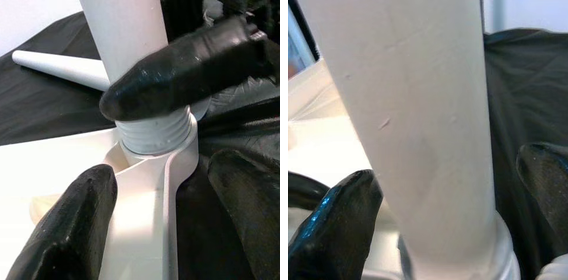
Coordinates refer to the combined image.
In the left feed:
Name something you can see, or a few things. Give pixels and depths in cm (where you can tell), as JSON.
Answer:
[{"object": "loose leg", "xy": [56, 67], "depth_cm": 29.3}, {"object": "grey-white screw thread", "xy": [155, 131]}]

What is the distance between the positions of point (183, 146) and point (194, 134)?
0.012m

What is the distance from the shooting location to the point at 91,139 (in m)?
0.174

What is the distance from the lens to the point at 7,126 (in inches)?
10.79

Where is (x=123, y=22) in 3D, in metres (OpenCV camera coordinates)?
(-0.007, -0.049, 0.097)

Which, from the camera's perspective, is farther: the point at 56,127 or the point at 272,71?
the point at 56,127

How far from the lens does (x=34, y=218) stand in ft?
0.495

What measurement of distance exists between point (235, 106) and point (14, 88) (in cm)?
30.7

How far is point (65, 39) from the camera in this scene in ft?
1.424

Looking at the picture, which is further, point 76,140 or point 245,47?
point 76,140

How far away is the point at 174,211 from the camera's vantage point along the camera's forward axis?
5.18 inches

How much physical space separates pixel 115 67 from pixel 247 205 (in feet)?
0.265

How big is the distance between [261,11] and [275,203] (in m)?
0.082

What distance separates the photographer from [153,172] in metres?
0.143

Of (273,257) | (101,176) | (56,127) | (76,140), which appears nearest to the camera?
(273,257)

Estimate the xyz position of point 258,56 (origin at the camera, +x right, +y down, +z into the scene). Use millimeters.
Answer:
(48, -34, 94)

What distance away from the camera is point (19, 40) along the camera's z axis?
55.9 centimetres

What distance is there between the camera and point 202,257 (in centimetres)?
12.4
